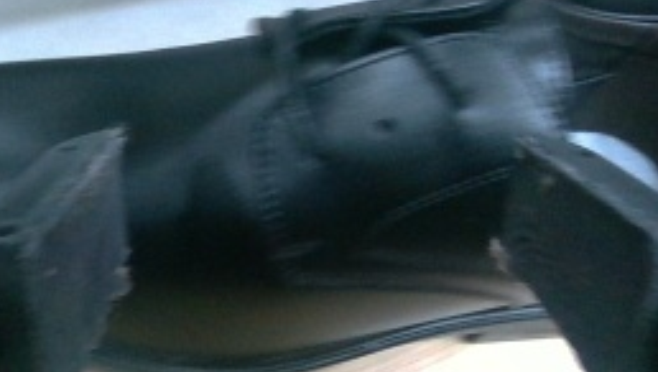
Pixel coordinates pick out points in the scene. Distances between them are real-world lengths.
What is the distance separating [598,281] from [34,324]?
78 mm

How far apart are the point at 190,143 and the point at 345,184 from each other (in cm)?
4.3

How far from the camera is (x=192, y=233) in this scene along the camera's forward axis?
14.1cm

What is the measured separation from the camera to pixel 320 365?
0.617ft

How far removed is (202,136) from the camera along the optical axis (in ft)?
0.48

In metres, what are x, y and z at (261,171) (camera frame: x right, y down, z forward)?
(-0.018, -0.004, 0.146)

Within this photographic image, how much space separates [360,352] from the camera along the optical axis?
0.19 metres

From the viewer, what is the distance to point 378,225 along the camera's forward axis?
0.502ft

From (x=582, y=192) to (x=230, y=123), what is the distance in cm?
9.0

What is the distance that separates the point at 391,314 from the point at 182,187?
0.08 metres

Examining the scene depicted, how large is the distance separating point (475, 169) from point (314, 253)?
0.05 m

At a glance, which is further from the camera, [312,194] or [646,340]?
[312,194]

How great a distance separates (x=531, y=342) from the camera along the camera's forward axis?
210 mm

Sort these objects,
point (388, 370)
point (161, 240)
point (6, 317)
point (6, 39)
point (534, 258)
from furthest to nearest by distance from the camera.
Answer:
1. point (6, 39)
2. point (388, 370)
3. point (161, 240)
4. point (534, 258)
5. point (6, 317)

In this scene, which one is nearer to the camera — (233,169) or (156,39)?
(233,169)

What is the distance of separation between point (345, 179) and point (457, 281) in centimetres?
4.7

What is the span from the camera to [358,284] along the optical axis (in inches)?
6.30

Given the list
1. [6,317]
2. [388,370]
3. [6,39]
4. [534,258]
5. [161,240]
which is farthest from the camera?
[6,39]

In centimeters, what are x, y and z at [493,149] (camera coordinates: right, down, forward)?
(3.8, -0.9, 13.6)

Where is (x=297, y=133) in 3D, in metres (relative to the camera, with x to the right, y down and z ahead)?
(-0.009, -0.014, 0.147)

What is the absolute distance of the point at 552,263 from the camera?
96 mm

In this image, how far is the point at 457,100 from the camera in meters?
0.15

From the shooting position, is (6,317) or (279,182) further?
(279,182)
